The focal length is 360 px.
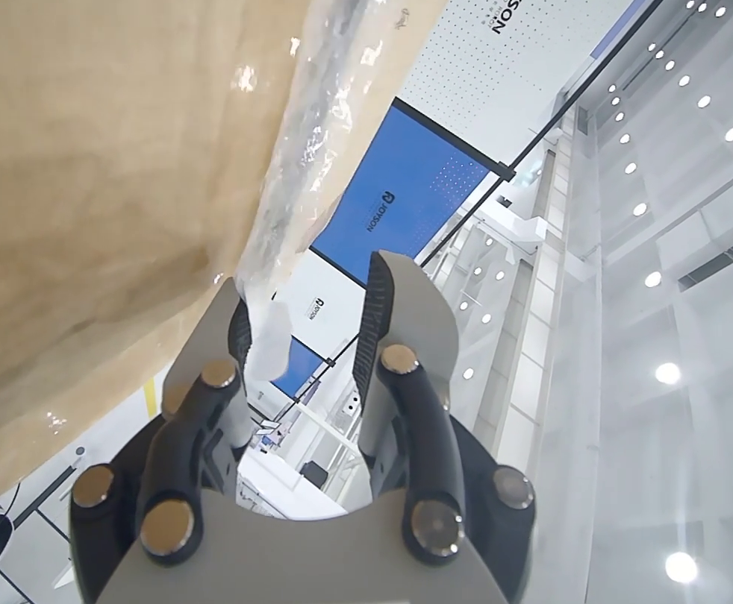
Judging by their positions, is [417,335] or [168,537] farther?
[417,335]

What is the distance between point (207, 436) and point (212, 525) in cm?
1.8

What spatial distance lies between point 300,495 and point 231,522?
607.4 cm

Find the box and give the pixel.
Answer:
(38,97)

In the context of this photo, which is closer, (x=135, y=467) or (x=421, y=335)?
(x=135, y=467)

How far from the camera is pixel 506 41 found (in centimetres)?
179.2

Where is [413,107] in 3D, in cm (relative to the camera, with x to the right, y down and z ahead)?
(28.7, -117.6, 219.6)

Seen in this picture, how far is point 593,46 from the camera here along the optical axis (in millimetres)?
1680

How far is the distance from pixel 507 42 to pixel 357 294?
2.320m

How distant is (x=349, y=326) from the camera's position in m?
3.851

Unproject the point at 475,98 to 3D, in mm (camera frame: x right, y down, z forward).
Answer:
(613, -1128, 2029)

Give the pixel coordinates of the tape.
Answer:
(272, 338)

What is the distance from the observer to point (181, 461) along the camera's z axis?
0.065 metres

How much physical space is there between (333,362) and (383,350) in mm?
4456

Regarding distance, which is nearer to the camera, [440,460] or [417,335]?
[440,460]

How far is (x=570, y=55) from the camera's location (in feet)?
5.688

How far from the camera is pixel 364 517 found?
0.064m

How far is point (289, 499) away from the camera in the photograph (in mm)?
5274

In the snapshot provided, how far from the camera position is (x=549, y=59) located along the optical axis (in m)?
1.780
